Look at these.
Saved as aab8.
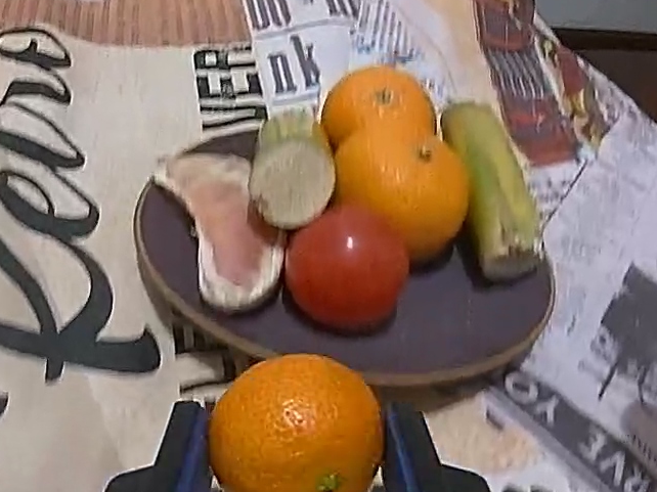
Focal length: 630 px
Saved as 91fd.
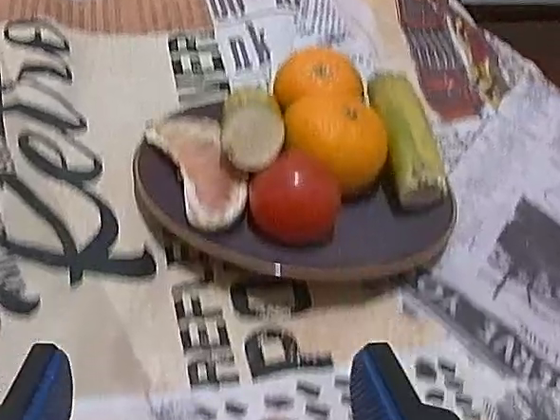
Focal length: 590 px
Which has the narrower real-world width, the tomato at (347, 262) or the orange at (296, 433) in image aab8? orange
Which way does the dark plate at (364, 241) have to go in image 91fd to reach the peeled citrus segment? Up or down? up
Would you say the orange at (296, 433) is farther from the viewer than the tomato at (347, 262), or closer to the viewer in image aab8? closer
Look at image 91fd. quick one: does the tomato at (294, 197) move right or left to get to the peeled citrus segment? left
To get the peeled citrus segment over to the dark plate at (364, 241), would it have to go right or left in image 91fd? right
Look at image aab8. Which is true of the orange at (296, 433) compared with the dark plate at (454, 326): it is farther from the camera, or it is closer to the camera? closer
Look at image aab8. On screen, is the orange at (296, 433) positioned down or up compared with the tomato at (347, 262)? down
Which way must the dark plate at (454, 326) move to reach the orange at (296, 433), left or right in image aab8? left
